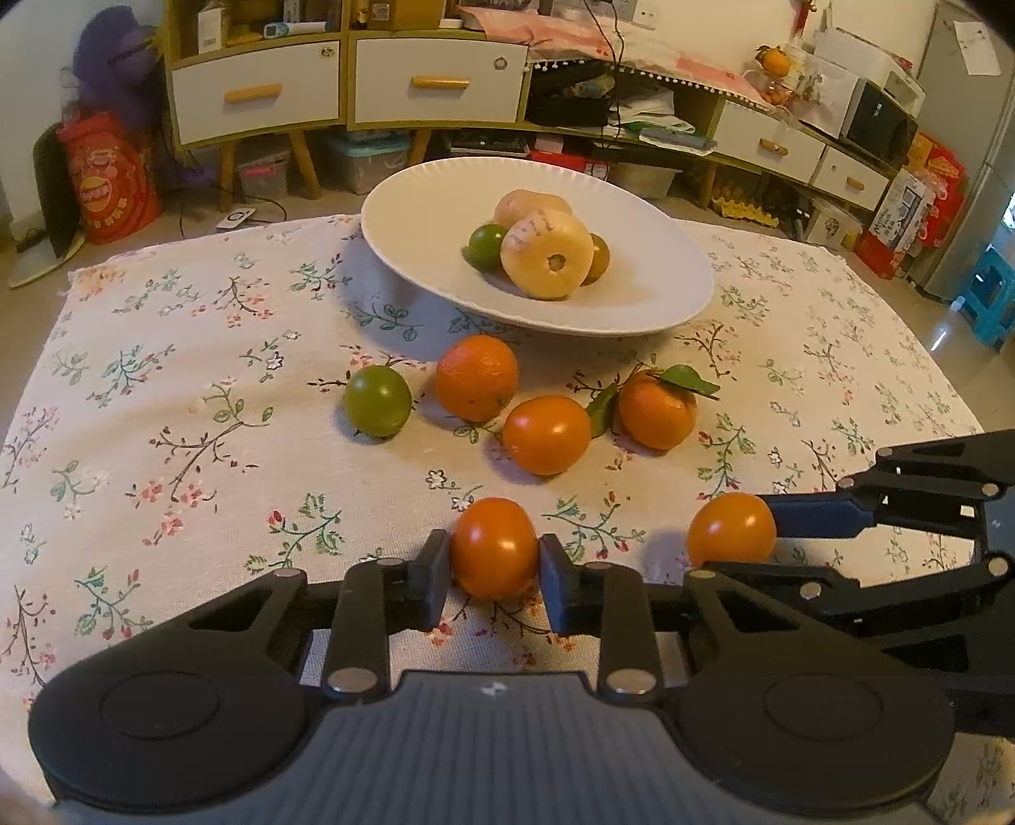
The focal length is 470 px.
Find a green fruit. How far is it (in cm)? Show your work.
Position in the image: (378, 402)
Endpoints: (361, 433), (393, 369)
Apparent size = √((393 − 361)² + (433 − 369)²) = 72 px
Physical size ≈ 2.9 cm
Distance from the camera = focal length × physical size ÷ apparent size = 470 × 2.9 ÷ 72 = 18.9 cm
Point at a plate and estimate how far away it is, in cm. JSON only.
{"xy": [406, 216], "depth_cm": 26.1}
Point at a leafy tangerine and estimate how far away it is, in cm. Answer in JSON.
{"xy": [657, 410], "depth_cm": 20.2}
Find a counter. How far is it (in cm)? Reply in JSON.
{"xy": [159, 356], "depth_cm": 20.2}
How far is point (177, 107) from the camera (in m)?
0.64
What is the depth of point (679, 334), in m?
0.26
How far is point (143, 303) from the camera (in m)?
0.23
